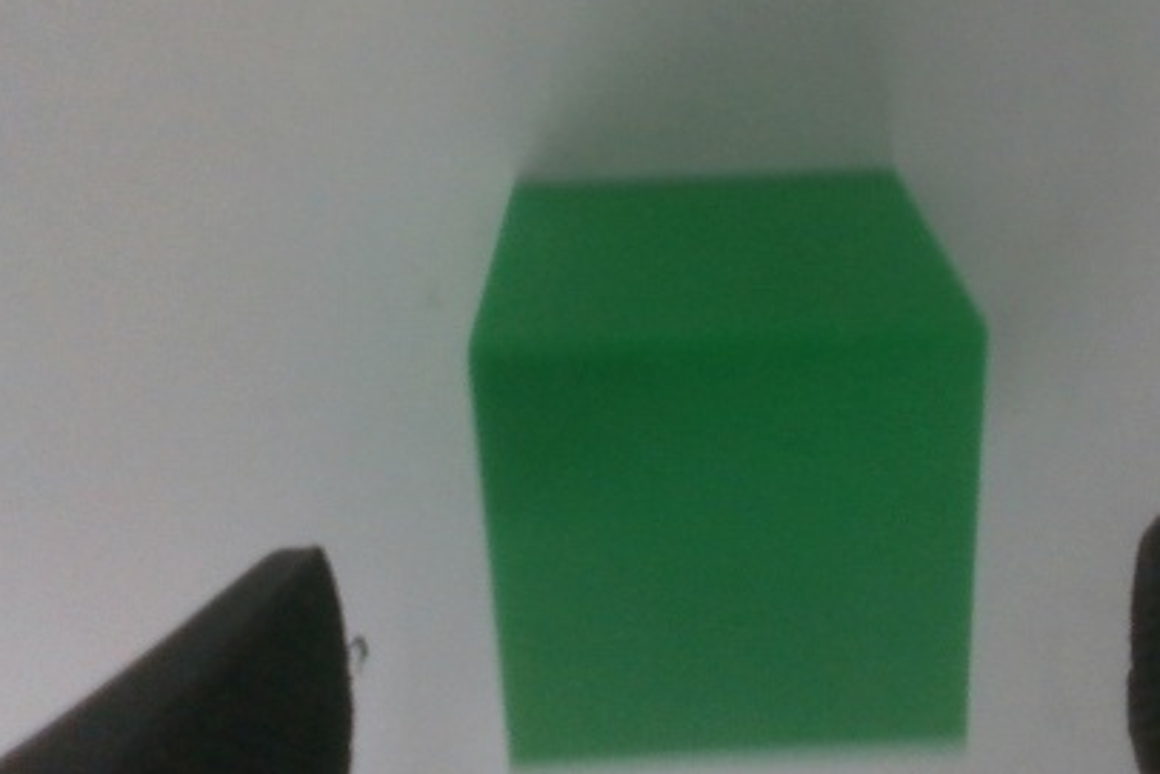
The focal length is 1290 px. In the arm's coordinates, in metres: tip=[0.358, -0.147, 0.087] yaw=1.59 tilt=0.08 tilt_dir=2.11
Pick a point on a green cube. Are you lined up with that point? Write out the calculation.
Green cube: pixel (732, 469)
Where the gripper would land: (756, 601)
Offset right in the picture ≈ -0.002 m
Offset up in the picture ≈ 0.014 m
Picture right, in the arm's axes = (cos(yaw), sin(yaw)) = (cos(1.59), sin(1.59)) = (-0.019, 1.000)
Picture up, in the arm's axes = (-sin(yaw), cos(yaw)) = (-1.000, -0.019)
Move = offset right × picture right + offset up × picture up = -0.002 × (-0.019, 1.000) + 0.014 × (-1.000, -0.019) = (-0.014, -0.002) m
Target = tip + move = (0.358, -0.147) + (-0.014, -0.002) = (0.344, -0.149) m
Distance to move = √((-0.014)² + (-0.002)²) = 0.014 m
Lined up (within 0.02 m)? 0.014 < 0.02, so yes
